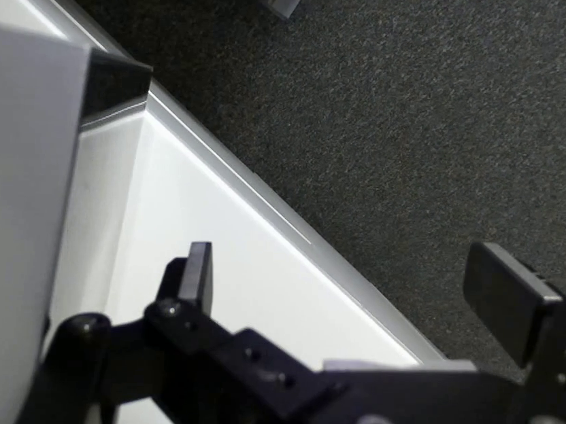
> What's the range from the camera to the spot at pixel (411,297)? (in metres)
about 1.54 metres
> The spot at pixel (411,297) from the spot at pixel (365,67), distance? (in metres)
about 0.74 metres
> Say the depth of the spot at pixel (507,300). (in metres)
about 0.14 metres
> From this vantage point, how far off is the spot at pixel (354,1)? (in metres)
about 1.22 metres
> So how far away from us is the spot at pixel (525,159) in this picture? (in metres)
about 1.48 metres
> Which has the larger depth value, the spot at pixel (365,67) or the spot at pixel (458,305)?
the spot at pixel (458,305)
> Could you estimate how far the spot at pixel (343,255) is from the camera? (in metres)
about 1.43 metres
